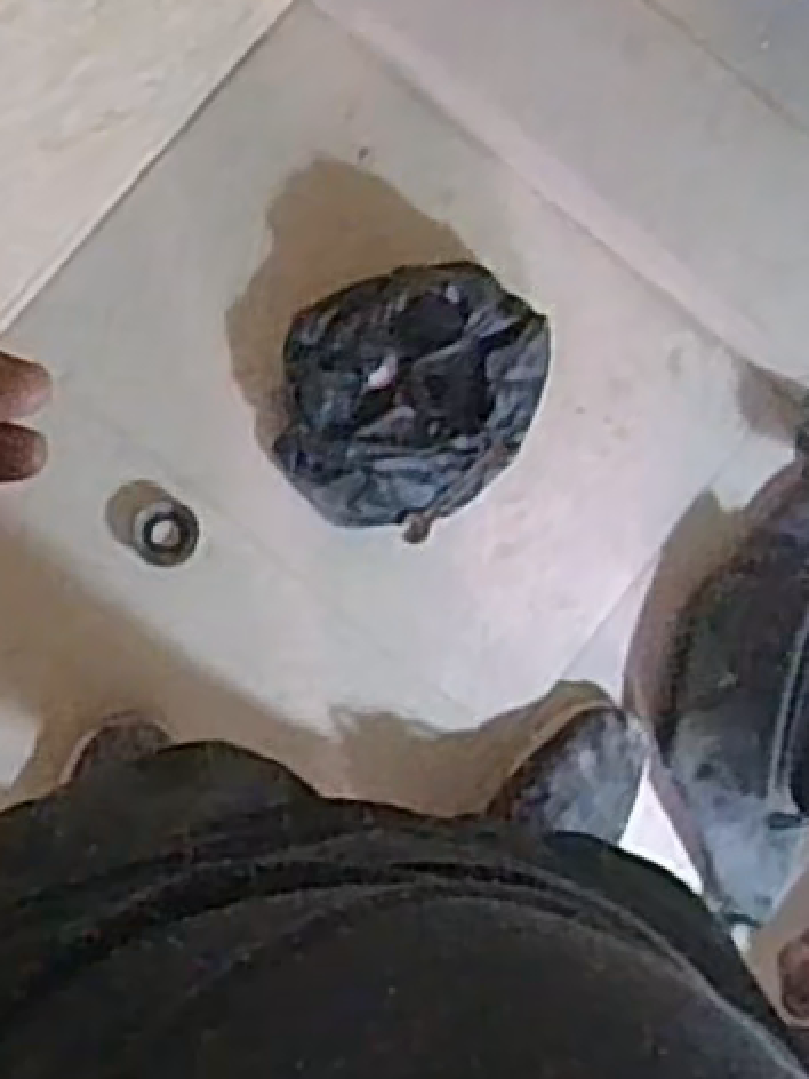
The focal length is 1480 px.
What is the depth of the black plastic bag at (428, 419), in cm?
138.5
